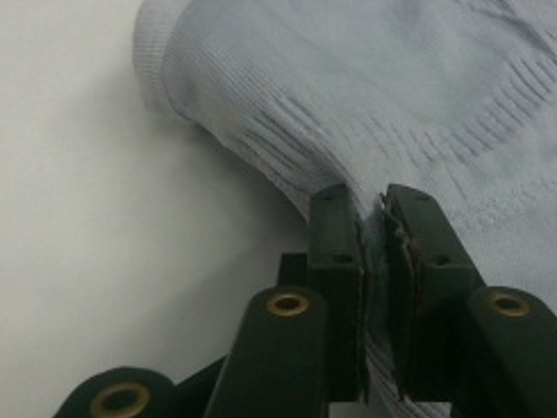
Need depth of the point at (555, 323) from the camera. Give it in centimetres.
7 cm
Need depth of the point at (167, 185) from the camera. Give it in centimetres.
17 cm
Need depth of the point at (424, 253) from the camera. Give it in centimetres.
8 cm
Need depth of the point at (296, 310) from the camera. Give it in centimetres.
7 cm
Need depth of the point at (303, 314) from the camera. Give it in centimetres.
7 cm
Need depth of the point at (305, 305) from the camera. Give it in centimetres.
7 cm
